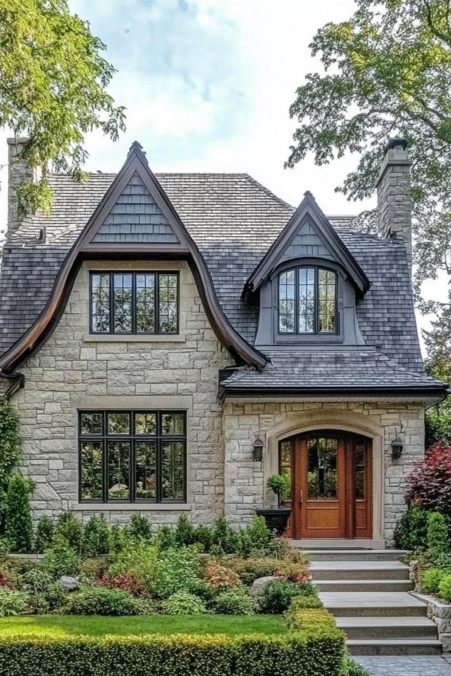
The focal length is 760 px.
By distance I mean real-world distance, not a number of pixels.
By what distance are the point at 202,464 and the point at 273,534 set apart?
225cm

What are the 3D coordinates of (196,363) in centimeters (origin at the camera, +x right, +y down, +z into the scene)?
(-57, 51, 1499)

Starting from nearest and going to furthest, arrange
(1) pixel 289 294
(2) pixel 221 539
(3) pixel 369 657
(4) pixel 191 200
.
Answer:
(3) pixel 369 657
(2) pixel 221 539
(1) pixel 289 294
(4) pixel 191 200

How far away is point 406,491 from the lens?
14.0 m

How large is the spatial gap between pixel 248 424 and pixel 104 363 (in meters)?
3.07

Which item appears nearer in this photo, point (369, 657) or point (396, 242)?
point (369, 657)

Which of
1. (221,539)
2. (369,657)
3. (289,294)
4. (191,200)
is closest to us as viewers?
(369,657)

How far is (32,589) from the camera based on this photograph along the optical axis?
1074cm

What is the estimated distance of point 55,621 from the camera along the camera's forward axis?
9.19 meters

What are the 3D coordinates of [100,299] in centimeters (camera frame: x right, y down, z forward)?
(-247, -77, 1508)

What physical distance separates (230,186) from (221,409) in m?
6.47

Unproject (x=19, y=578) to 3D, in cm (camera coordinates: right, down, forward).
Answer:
(-299, 350, 1104)

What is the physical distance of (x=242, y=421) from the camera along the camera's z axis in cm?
1429

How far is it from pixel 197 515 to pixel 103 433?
241cm

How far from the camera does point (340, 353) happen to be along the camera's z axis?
15.1m

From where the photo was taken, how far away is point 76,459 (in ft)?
48.2

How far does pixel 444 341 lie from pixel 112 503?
14668 mm

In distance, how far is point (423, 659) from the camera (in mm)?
9590

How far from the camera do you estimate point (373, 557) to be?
13233 millimetres

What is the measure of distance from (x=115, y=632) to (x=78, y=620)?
40.9 inches

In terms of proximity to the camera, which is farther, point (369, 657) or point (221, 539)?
point (221, 539)

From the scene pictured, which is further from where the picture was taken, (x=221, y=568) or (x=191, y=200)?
(x=191, y=200)

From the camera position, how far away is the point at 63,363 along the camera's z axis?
48.6ft
